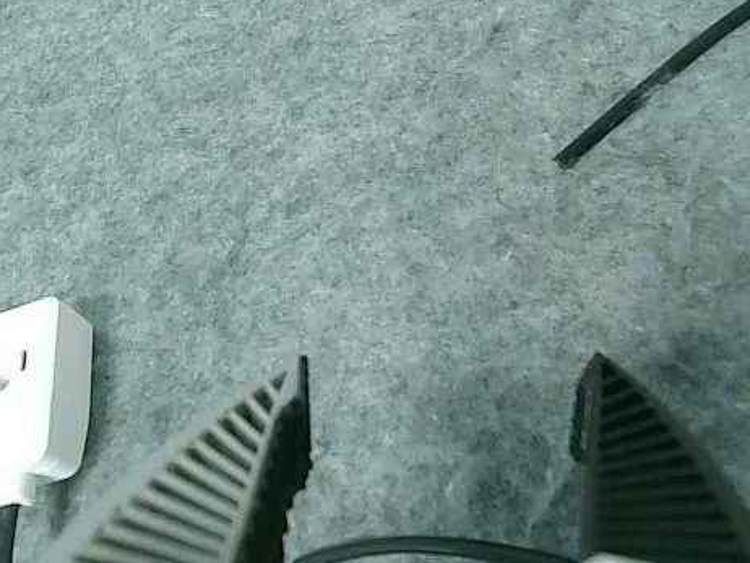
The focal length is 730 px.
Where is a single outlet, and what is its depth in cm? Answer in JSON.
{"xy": [21, 390], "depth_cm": 17.6}
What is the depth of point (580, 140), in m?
0.19
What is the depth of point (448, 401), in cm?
16.9
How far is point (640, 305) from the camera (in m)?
0.17
